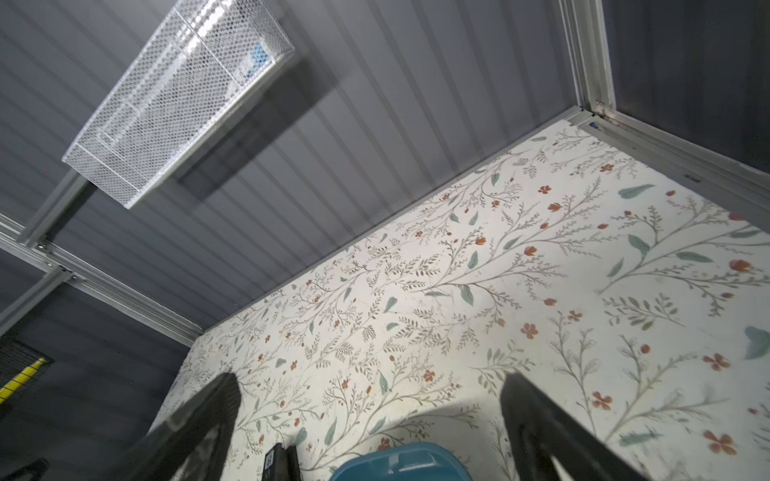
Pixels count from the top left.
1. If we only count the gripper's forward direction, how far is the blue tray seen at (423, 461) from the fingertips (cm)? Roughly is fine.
7
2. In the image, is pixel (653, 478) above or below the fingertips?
below
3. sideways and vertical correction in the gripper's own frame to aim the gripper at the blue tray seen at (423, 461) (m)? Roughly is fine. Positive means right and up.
[+0.05, -0.19]
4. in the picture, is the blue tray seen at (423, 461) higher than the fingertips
no
